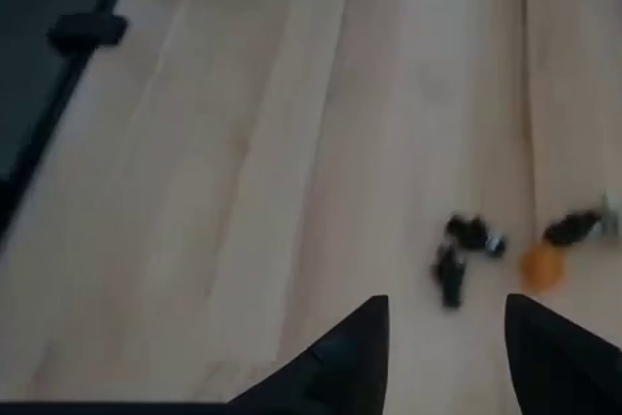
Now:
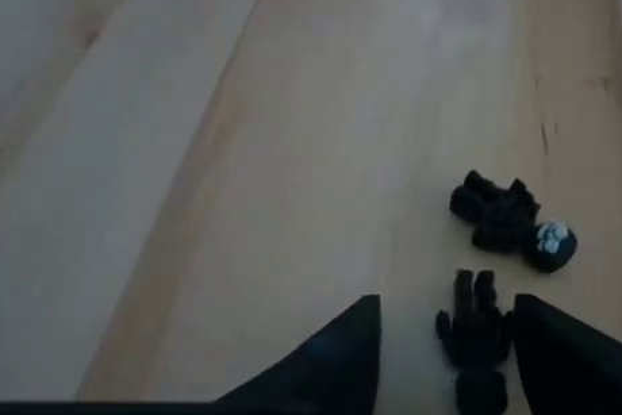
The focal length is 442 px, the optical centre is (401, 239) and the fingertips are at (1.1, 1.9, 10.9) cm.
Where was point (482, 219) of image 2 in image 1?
[462, 236]
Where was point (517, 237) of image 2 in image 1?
[479, 244]
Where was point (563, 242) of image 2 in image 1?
[498, 244]
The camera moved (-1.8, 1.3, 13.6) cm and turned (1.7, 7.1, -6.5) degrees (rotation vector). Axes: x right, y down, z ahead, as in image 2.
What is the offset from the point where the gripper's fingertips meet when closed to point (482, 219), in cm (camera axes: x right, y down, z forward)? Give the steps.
In image 1: (462, 236)
Lens distortion: small
With the camera's turn undone = (462, 236) rotated by (-1.7, -7.1, 6.5) degrees = (406, 253)
Parallax in x = 406 - 482 = -76 px
Pixels from centre = 406 - 401 = 5 px
Depth = (focal length · move right - pixels from centre · move ahead) / parallax = (442 · (-1.8) - 5 · 13.6) / (-76) = (-795.6 - 68) / (-76) = -863.6 / (-76) = 11.4 cm
Right of the camera = (x - centre x) · depth / focal length = (482 - 401) · 11.4 / 442 = 2.1 cm
Down from the camera = (y - centre y) · depth / focal length = (219 - 239) · 11.4 / 442 = -0.5 cm
Offset = (right, down, depth) - fingertips = (2.1, -0.5, 11.4) - (1.1, 1.9, 10.9) = (1.0, -2.4, 0.5) cm
Between the fingers? no
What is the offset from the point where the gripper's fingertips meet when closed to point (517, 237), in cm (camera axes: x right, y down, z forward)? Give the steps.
In image 1: (479, 244)
Lens distortion: small
With the camera's turn undone = (479, 244) rotated by (-1.7, -7.1, 6.5) degrees = (422, 263)
Parallax in x = 422 - 517 = -95 px
Pixels from centre = 422 - 401 = 21 px
Depth = (focal length · move right - pixels from centre · move ahead) / parallax = (442 · (-1.8) - 21 · 13.6) / (-95) = (-795.6 - 285.6) / (-95) = -1081.2 / (-95) = 11.4 cm
Right of the camera = (x - centre x) · depth / focal length = (517 - 401) · 11.4 / 442 = 3.0 cm
Down from the camera = (y - centre y) · depth / focal length = (237 - 239) · 11.4 / 442 = -0.1 cm
Offset = (right, down, depth) - fingertips = (3.0, -0.1, 11.4) - (1.1, 1.9, 10.9) = (1.9, -2.0, 0.5) cm
Between the fingers? maybe
